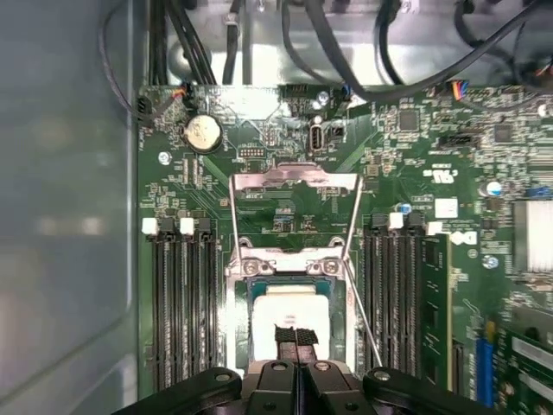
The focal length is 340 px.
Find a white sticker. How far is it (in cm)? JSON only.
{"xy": [446, 207], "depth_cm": 20.7}
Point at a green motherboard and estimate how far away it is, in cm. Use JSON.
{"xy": [333, 189], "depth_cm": 20.6}
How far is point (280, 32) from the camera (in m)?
0.221
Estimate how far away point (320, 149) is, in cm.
19.4
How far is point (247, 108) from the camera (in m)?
0.207
